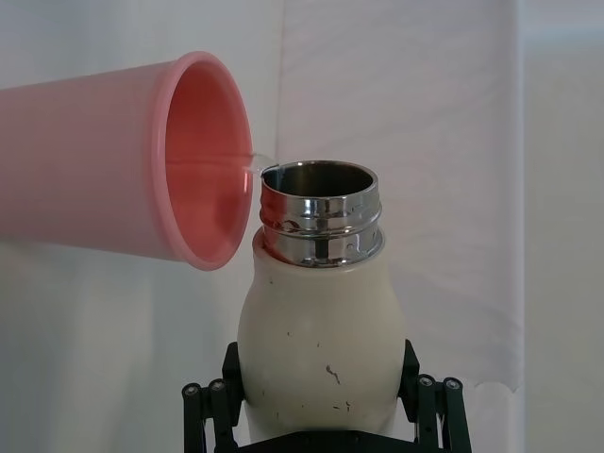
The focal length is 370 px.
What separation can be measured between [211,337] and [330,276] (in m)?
0.222

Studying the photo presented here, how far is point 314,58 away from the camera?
18.63 inches

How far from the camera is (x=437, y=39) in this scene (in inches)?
17.26

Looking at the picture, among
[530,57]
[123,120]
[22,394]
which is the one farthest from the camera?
[530,57]

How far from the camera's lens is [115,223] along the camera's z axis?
3.82 inches

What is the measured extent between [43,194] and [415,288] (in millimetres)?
387

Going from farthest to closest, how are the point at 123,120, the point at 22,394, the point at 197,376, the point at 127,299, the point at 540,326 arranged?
the point at 540,326, the point at 197,376, the point at 127,299, the point at 22,394, the point at 123,120

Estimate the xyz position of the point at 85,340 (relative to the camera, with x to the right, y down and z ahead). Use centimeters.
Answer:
(-10.2, 5.0, 17.2)

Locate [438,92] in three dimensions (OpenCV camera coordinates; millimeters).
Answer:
(157, -165, 434)

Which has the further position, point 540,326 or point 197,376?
point 540,326

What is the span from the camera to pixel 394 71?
17.60 inches

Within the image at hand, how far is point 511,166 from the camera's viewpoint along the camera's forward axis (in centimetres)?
41.6

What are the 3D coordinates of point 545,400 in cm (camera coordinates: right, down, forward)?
(31.1, 21.7, 47.5)

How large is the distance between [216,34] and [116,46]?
134 mm

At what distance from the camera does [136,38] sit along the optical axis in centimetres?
20.3

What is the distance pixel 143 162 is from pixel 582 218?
572mm

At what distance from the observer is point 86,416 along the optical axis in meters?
0.174

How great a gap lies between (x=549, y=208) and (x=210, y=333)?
18.29 inches

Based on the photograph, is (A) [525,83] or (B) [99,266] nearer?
(B) [99,266]

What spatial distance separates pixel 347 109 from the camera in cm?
45.7

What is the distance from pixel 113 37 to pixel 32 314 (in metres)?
0.137

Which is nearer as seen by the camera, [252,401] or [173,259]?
[173,259]

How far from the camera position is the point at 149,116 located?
8.6 cm
